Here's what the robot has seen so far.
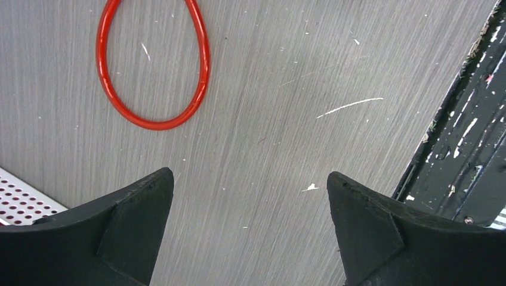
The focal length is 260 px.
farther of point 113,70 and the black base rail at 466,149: point 113,70
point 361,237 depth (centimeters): 10.1
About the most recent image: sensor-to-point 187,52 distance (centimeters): 33.8
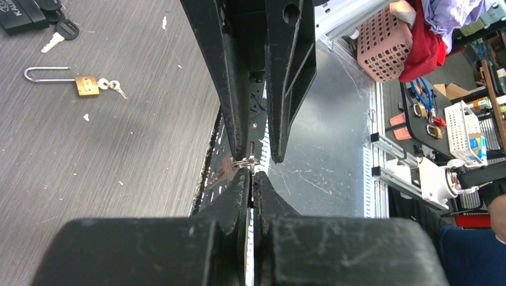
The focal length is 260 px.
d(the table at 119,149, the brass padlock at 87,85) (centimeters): 10.2
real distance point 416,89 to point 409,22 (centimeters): 52.0
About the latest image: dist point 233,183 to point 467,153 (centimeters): 153.6
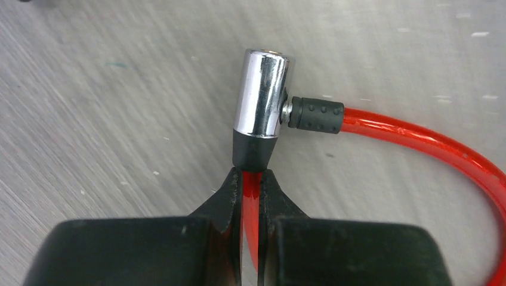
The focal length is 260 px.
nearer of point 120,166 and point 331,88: point 331,88
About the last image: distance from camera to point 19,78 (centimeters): 15.7
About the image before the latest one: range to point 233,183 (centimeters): 11.7
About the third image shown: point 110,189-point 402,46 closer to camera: point 402,46
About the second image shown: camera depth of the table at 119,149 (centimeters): 38.2
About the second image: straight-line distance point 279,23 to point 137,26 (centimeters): 41.2
